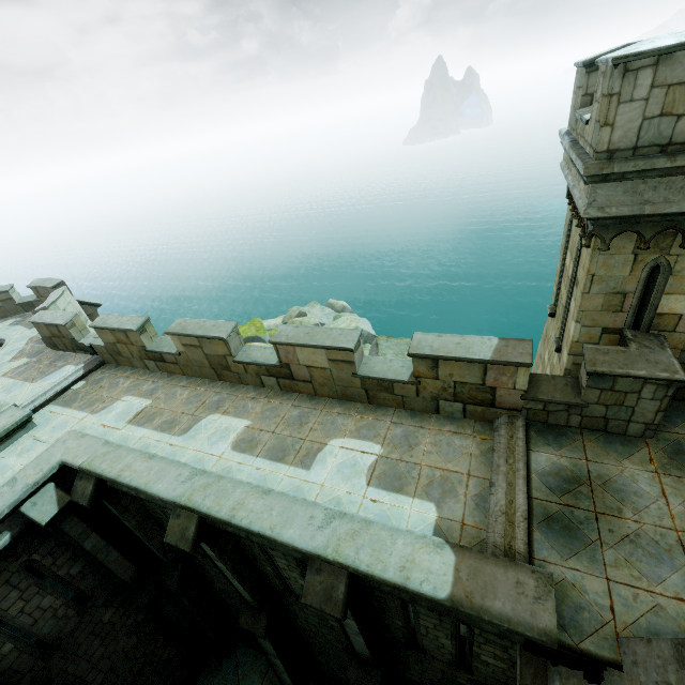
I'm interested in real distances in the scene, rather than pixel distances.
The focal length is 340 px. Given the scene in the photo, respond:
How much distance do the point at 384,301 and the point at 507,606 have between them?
5364 centimetres

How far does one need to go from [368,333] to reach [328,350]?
818 inches

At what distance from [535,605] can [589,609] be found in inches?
32.0

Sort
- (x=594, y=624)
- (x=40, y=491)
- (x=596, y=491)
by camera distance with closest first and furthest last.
(x=594, y=624) → (x=596, y=491) → (x=40, y=491)

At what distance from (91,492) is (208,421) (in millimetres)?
2907

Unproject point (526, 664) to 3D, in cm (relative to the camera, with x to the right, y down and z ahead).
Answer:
(257, 450, 479)

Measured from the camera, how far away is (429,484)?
6672 mm

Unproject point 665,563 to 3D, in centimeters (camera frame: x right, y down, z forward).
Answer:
(452, 310, 480)

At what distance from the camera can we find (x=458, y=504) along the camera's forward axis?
20.5 ft

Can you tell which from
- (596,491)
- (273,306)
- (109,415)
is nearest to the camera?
(596,491)

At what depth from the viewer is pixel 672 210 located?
199 inches

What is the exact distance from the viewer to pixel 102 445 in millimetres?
8438

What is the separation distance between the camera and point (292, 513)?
239 inches

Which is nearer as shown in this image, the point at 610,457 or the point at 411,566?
the point at 411,566

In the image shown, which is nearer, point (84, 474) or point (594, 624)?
point (594, 624)

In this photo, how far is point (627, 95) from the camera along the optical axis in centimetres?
460

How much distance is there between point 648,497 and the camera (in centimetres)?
554

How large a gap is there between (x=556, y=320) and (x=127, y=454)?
11200mm

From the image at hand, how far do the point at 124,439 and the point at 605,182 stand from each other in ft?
39.0

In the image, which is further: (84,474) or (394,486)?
(84,474)

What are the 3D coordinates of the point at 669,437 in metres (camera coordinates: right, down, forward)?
(6.01, 1.74, 6.30)

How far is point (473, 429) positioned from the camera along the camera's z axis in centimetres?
752

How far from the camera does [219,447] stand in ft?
27.7
